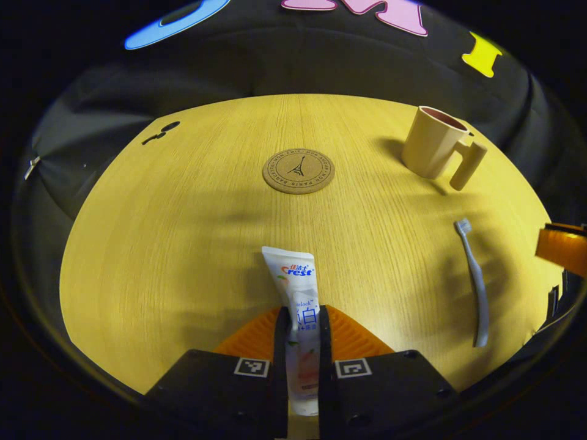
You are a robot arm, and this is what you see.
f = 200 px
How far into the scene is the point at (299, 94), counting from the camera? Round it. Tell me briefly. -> About 43 centimetres from the camera.
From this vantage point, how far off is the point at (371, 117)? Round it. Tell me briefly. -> I'd estimate 35 centimetres.
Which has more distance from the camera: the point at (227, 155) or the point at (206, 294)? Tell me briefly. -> The point at (227, 155) is further.
